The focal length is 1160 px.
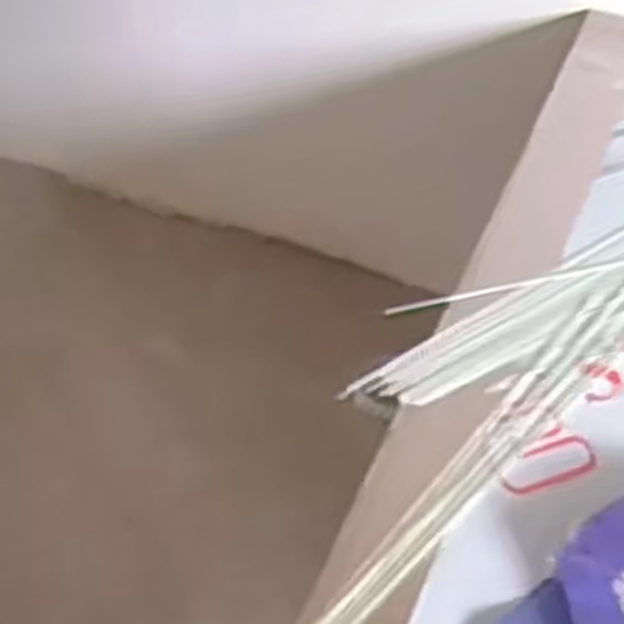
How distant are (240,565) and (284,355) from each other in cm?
32.0

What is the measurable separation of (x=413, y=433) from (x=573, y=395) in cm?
11.8

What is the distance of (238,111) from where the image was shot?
4.532ft

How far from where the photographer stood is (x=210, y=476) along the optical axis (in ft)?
4.30

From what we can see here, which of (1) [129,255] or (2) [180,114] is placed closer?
(2) [180,114]

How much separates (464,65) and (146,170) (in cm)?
52.2

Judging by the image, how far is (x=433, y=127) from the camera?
50.96 inches

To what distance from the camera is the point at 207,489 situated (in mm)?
1298

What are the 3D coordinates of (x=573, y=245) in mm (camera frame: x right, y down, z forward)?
(210, -54, 931)

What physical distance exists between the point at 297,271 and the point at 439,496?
0.81 m

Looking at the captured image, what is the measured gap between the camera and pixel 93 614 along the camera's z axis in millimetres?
1313

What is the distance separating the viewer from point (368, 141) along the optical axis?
1.34 metres

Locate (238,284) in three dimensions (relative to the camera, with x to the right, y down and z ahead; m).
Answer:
(-0.098, -0.037, 1.549)

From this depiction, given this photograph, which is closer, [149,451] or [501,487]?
[501,487]

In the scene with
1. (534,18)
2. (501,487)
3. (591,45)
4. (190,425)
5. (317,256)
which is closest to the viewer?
(501,487)

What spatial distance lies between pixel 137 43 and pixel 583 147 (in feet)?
2.10

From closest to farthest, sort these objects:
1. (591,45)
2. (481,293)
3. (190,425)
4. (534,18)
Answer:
1. (481,293)
2. (591,45)
3. (534,18)
4. (190,425)

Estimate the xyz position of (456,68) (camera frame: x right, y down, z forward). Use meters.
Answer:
(0.156, -0.263, 1.248)

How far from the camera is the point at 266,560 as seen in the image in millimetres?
1204

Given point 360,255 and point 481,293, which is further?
point 360,255

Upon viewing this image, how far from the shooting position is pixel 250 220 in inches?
63.10

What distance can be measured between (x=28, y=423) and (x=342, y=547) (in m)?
0.81

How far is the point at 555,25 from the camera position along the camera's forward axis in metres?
1.20
